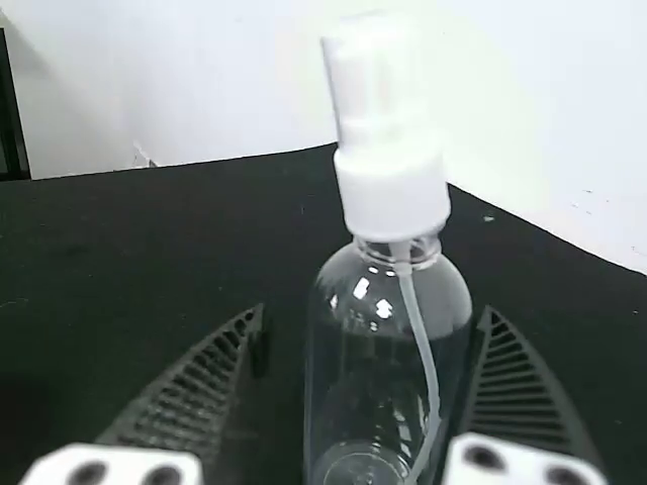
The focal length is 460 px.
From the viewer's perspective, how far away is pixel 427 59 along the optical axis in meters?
0.450

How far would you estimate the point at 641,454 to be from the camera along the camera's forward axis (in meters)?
0.195

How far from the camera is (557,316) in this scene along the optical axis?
0.897 feet

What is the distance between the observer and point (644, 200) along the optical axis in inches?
13.24

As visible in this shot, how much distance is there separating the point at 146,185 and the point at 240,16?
1.472 feet

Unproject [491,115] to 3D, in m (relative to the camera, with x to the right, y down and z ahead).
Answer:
(0.156, -0.108, 0.414)

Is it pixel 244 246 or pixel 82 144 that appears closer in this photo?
pixel 244 246

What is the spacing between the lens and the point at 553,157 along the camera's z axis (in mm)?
380

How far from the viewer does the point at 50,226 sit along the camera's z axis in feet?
0.947

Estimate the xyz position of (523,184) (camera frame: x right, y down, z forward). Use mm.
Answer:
(181, -46, 406)

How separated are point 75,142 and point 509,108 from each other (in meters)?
1.420

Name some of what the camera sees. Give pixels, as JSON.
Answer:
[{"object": "white wall", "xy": [153, 71]}, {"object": "upright capped bottle", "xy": [389, 304]}]

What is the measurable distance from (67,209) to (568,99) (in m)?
0.377

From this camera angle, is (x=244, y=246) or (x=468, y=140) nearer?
(x=244, y=246)

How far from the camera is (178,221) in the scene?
0.308m

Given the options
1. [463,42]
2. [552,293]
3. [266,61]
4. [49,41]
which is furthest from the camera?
[49,41]

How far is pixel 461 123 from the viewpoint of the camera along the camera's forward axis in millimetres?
439

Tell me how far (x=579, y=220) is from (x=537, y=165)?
0.057 meters
